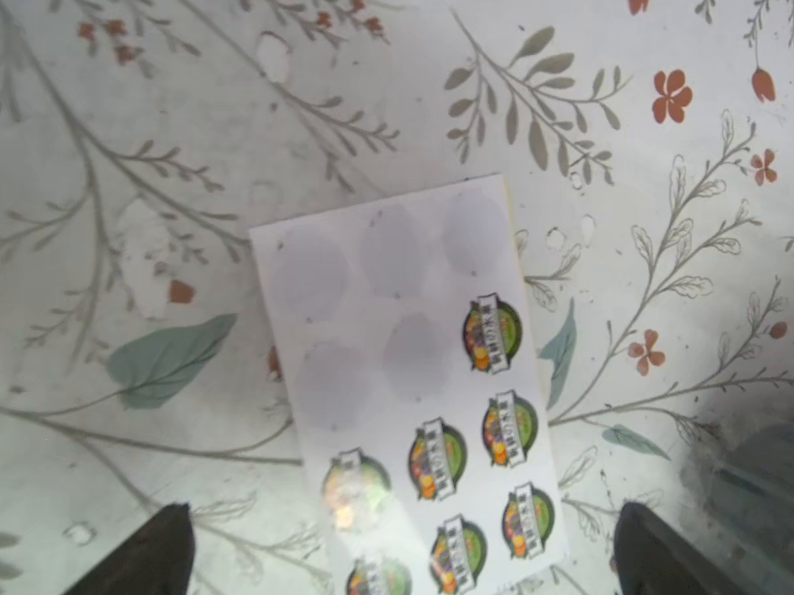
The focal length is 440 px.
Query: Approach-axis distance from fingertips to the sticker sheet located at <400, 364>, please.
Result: 0.039 metres
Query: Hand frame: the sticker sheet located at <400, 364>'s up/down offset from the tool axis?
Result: 0.011 metres up
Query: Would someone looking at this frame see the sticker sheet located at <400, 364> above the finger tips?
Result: yes
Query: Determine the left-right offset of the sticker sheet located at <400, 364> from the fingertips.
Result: 0.004 metres left
